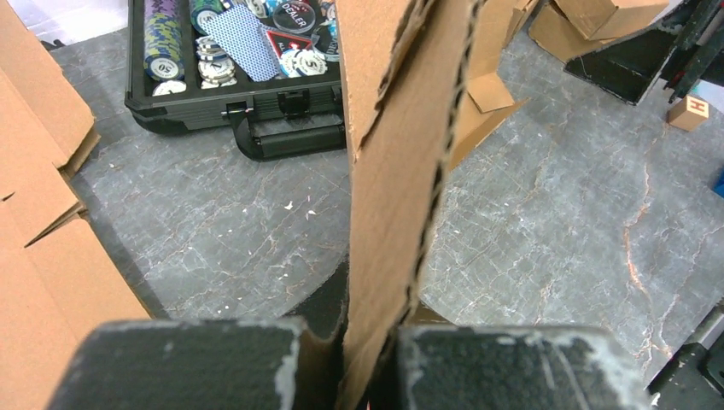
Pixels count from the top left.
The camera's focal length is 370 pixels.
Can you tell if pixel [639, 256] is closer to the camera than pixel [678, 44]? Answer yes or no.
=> No
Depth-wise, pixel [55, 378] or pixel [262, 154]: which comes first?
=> Pixel [55, 378]
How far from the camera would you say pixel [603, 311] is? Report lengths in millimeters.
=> Around 378 millimetres
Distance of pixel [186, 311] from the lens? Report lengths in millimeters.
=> Around 337 millimetres
